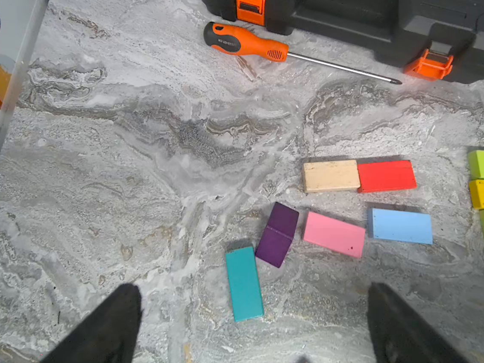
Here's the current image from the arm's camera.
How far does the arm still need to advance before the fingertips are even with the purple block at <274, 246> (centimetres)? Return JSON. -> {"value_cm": 15.2}
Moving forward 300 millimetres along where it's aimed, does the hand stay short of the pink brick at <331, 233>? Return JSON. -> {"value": false}
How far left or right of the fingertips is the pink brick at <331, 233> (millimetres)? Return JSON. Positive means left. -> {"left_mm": -79}
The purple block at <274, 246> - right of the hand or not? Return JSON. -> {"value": true}
